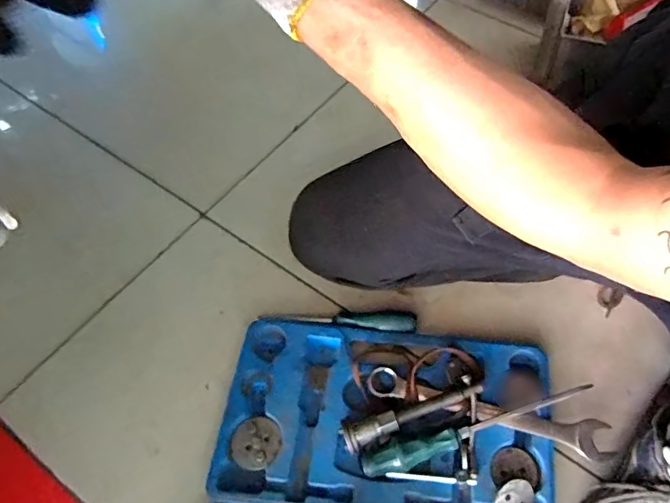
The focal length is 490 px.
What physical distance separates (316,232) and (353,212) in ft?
0.154

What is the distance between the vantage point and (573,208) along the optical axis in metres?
0.254

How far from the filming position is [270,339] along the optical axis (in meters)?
0.574

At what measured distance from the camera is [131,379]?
23.22 inches

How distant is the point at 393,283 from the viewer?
20.98 inches

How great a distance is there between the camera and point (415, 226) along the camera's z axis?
478mm

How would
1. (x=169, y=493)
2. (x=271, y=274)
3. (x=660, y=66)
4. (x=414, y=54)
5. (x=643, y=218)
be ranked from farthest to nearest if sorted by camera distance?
(x=271, y=274)
(x=169, y=493)
(x=660, y=66)
(x=414, y=54)
(x=643, y=218)

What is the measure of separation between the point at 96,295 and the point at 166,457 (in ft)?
0.737

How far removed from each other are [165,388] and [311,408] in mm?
175

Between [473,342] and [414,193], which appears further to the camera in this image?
[473,342]

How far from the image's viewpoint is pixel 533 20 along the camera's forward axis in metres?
0.818

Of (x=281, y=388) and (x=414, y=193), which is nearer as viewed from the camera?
(x=414, y=193)

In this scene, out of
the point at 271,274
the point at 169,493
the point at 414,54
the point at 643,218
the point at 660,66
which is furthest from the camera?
the point at 271,274

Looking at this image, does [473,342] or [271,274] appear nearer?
[473,342]

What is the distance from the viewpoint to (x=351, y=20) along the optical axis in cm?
29.5

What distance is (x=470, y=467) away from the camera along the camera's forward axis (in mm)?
462

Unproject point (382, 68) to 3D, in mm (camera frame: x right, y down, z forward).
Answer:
(29, -107, 293)

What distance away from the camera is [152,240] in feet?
2.221

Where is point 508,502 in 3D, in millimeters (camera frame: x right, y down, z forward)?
(168, 243, 447)

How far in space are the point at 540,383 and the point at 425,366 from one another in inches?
4.91

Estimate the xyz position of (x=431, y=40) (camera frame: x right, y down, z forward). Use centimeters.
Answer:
(5.7, -12.2, 28.9)

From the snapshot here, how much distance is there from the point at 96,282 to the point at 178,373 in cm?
16.1

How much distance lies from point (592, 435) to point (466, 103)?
0.376 metres
